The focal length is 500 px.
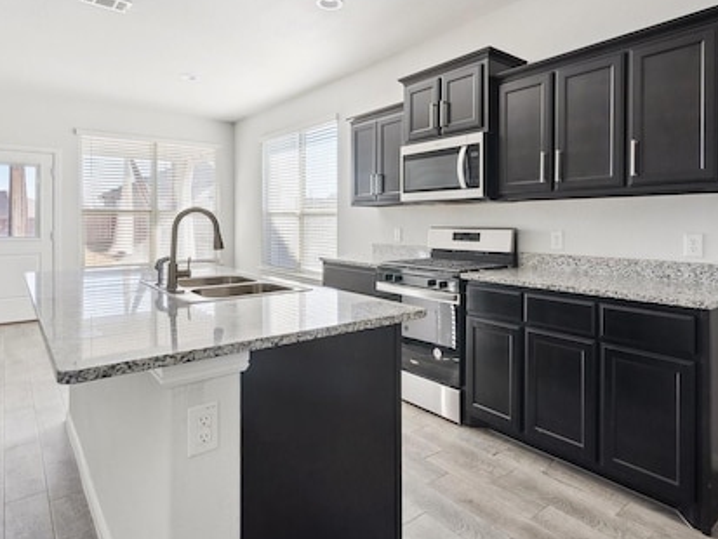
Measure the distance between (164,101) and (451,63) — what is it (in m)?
4.23

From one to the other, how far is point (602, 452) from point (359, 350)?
1.44 metres

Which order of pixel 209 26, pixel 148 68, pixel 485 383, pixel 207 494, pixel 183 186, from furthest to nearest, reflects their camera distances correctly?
pixel 183 186
pixel 148 68
pixel 209 26
pixel 485 383
pixel 207 494

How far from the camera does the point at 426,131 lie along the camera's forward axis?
11.3 ft

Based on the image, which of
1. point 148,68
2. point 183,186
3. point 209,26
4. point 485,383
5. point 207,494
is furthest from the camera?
point 183,186

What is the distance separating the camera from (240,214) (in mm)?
7223

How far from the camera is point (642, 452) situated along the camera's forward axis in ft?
7.21

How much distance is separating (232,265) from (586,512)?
6266 millimetres

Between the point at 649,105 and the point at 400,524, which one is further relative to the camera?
the point at 649,105

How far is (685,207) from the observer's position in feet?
8.28

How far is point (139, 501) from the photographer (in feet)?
4.74

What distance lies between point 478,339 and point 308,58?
9.79 feet

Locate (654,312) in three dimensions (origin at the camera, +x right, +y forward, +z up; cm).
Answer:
(127, 213, -18)

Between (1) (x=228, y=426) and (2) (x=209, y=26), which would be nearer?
(1) (x=228, y=426)

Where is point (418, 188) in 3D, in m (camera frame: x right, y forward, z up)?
(0.43, 3.57, 0.59)

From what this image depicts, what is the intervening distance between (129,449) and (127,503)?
195mm

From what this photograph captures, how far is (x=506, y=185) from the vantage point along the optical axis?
9.95 ft

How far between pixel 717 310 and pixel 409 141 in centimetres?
221

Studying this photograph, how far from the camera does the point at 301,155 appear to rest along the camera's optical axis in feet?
18.9

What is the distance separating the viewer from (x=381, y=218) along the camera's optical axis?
459 centimetres

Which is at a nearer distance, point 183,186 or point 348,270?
point 348,270

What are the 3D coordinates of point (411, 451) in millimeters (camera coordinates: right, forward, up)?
(290, 2777, -996)

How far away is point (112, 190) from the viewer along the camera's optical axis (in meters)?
6.49
